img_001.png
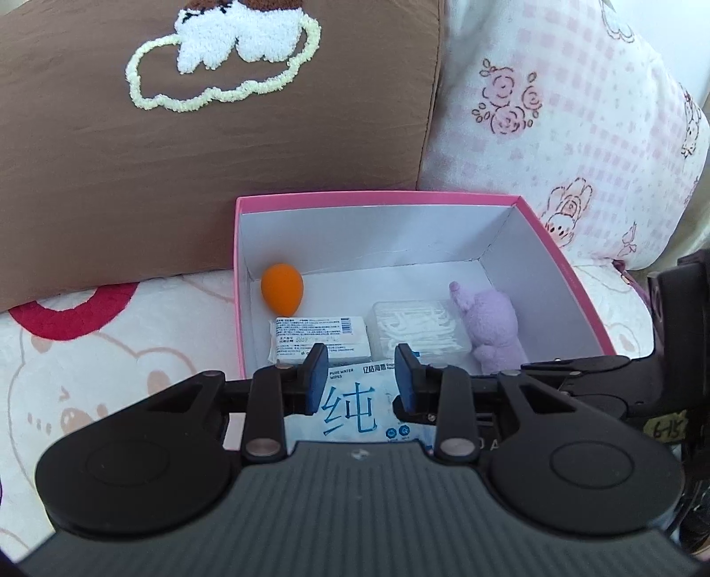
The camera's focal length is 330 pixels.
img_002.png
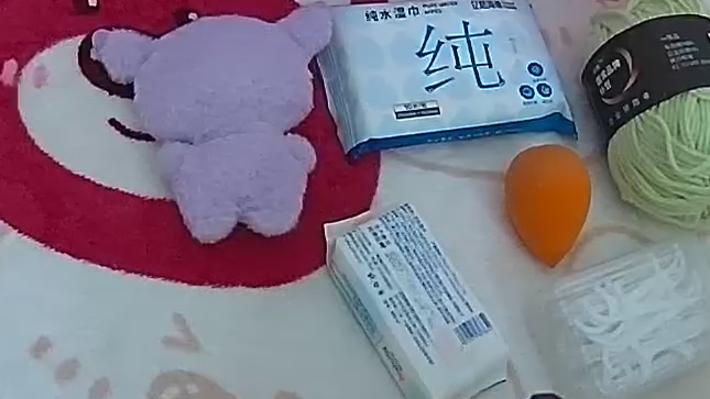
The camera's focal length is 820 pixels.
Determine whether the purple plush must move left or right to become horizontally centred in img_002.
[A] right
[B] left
A
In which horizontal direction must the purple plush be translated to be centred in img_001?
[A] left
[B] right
A
